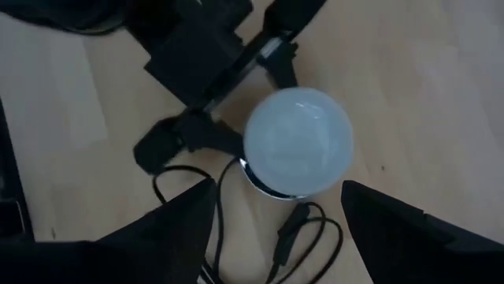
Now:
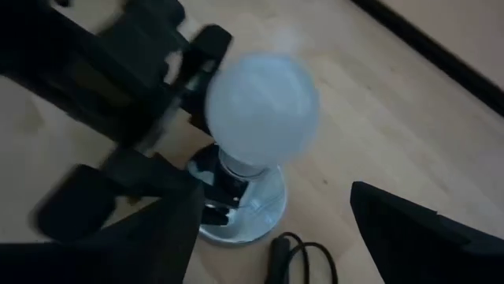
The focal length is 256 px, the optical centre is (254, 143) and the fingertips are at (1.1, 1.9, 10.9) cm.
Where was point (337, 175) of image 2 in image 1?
[397, 165]
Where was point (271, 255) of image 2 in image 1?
[291, 215]
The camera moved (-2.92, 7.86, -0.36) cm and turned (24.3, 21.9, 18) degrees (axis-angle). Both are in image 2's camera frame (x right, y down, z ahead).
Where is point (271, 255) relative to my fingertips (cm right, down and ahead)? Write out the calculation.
Same point in image 1: (291, 215)
Lens distortion: small
With the camera's turn undone = (291, 215) rotated by (-24.3, -21.9, -18) degrees = (235, 354)
Shift in y = 354 - 255 = 99 px
Pixels from centre = 354 - 143 = 211 px
Depth = (focal length * move down - pixels from centre * move ahead) / shift = (256 * 7.86 - 211 * (-0.36)) / 99 = (2012.16 - (-75.96)) / 99 = 2088.12 / 99 = 21.1 cm
Right of the camera = (x - centre x) * depth / focal length = (271 - 254) * 21.1 / 256 = 1.4 cm
Down from the camera = (y - centre y) * depth / focal length = (255 - 143) * 21.1 / 256 = 9.2 cm
Offset = (right, down, depth) - fingertips = (1.4, 9.2, 21.1) - (1.1, 1.9, 10.9) = (0.3, 7.3, 10.2) cm
Between the fingers? no
